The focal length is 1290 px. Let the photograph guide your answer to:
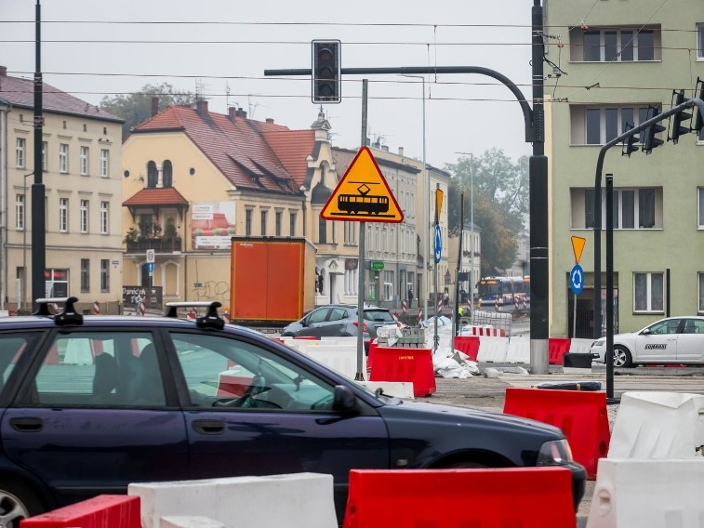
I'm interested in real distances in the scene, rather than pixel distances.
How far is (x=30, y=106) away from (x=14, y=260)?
9.03m

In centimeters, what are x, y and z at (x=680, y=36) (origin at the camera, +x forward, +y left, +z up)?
(4742, -1211, 839)

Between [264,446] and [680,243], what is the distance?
4198 centimetres

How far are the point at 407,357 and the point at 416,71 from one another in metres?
5.27

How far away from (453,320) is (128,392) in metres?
22.0

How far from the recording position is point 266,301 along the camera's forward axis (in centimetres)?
4085

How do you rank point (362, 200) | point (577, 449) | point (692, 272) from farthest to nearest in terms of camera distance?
point (692, 272) → point (362, 200) → point (577, 449)

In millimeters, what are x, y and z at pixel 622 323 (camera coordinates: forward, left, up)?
(47523, -10001, -2217)

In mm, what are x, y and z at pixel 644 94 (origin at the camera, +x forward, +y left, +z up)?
(47645, -10819, 6288)

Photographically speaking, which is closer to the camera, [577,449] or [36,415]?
[36,415]

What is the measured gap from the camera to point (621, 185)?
47336 mm

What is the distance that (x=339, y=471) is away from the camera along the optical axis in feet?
23.9

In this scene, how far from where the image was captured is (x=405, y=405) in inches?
303

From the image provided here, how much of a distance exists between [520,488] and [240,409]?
5.92 feet

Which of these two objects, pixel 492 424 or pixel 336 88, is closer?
pixel 492 424

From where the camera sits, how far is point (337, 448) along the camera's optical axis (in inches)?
288

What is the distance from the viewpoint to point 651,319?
47.4 meters

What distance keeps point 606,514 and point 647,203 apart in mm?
42761

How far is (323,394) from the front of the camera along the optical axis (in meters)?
7.48

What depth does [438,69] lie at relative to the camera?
72.4 ft

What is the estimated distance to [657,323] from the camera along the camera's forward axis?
30815mm

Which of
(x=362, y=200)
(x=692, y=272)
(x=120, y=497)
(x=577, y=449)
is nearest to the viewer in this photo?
(x=120, y=497)

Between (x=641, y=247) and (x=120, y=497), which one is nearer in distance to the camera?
(x=120, y=497)
